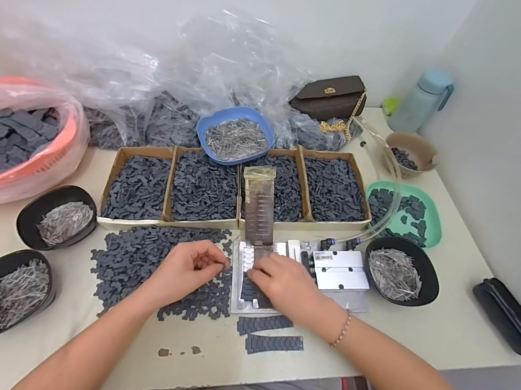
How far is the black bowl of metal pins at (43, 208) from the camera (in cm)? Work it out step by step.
Endpoints: (16, 218), (96, 217)
Real size: about 13.9 cm
Size in the image = sqrt((96 - 16)^2 + (218 - 217)^2) = 80 px
Focal length: about 240 px
Distance from the camera = focal length * real size / size in the image = 240 * 13.9 / 80 = 41.7 cm
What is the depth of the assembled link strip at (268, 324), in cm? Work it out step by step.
Endpoints: (236, 330), (290, 321)
Real size: about 8.5 cm
Size in the image = sqrt((290 - 236)^2 + (330 - 321)^2) = 55 px
Distance from the camera = focal length * real size / size in the image = 240 * 8.5 / 55 = 37.1 cm
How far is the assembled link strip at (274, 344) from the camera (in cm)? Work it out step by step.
Endpoints: (245, 344), (302, 340)
Real size: about 8.7 cm
Size in the image = sqrt((302 - 245)^2 + (344 - 340)^2) = 57 px
Distance from the camera = focal length * real size / size in the image = 240 * 8.7 / 57 = 36.6 cm
